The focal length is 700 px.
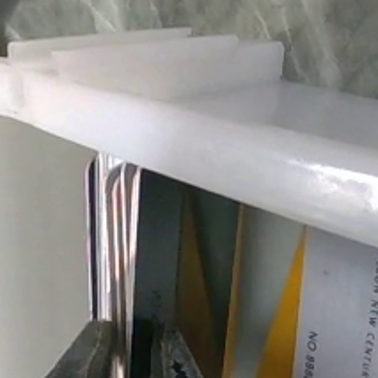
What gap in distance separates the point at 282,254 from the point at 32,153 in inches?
2.74

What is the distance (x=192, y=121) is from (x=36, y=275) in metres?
0.099

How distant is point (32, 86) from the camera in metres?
0.125

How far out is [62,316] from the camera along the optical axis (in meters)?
0.192

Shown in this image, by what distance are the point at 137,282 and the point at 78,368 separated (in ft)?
0.110

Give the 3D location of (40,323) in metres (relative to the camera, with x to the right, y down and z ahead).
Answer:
(-0.041, 0.037, 0.187)

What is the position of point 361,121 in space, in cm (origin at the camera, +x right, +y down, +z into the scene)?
(3.4, -1.3, 14.2)

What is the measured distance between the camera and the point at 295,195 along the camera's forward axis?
87 mm

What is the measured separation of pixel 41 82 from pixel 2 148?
0.044 metres

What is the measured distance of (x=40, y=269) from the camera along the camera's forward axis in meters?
0.182

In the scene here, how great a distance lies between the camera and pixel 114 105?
10.9 centimetres

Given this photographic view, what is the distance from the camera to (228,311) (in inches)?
7.42

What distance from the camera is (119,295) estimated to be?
14.5 centimetres

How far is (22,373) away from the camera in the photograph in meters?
0.188

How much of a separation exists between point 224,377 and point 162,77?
97mm

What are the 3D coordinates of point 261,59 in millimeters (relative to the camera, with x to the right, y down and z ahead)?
(18, -31, 174)

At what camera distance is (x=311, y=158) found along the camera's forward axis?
0.085 meters
